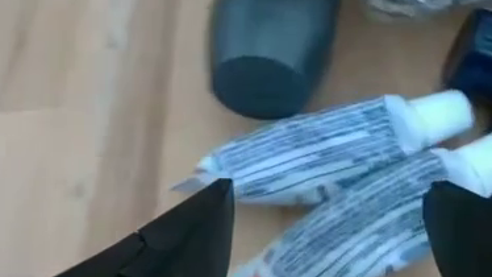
What is the fingertip distance to the dark grey bottle? Report lengths in cm. Roughly is fine. Answer in a sentence. -> Distance is 6 centimetres.
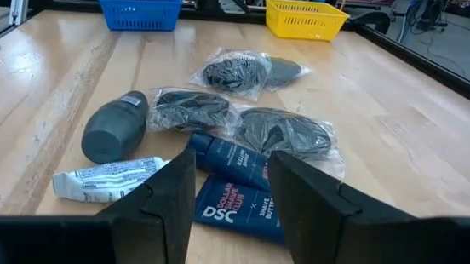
What is the fingertip distance to the white tube @ (105, 180)? Report lengths in cm. Roughly is fine. Answer in a sentence. -> Distance is 12 centimetres.
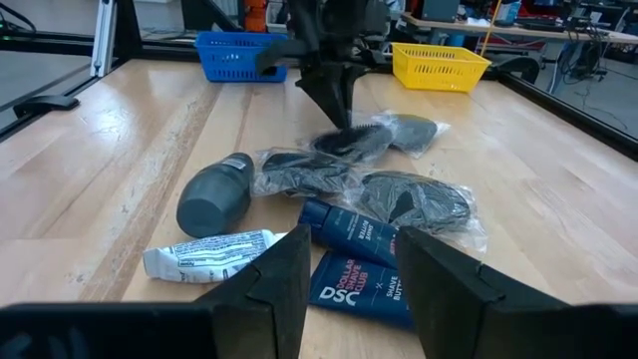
What is the fingertip distance to the white tube? Report lengths in cm. Roughly is fine. Answer in a sentence. -> Distance is 12 centimetres.
